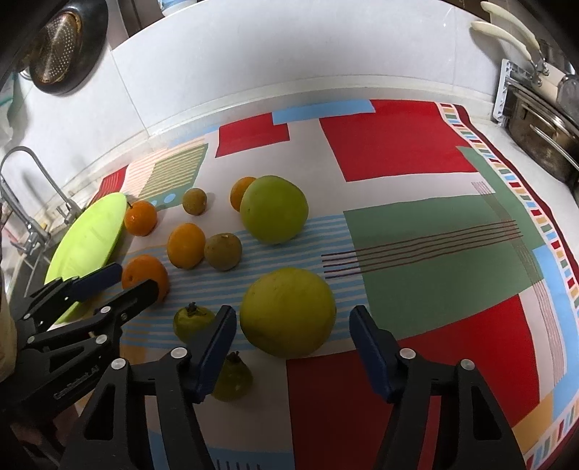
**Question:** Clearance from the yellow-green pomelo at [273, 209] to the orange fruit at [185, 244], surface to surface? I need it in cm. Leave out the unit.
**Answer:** 3.6

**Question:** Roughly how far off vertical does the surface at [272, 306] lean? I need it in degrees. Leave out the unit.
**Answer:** 75

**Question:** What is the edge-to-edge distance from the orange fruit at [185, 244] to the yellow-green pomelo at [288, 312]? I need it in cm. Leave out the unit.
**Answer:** 7.1

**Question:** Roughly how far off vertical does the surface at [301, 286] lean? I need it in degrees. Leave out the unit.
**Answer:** 70

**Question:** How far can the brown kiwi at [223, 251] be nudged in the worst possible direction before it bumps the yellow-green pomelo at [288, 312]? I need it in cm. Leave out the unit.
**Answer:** 4.8

